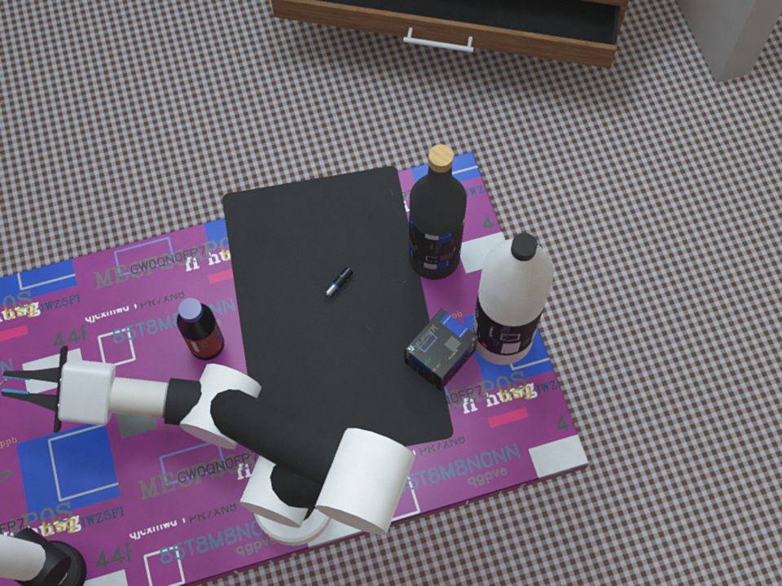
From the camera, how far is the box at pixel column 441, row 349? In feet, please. 4.9
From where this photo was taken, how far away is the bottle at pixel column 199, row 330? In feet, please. 4.8
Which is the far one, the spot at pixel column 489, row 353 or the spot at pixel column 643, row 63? spot at pixel column 643, row 63
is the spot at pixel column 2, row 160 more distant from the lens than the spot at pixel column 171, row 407 yes
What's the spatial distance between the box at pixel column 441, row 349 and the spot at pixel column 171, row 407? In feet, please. 1.2
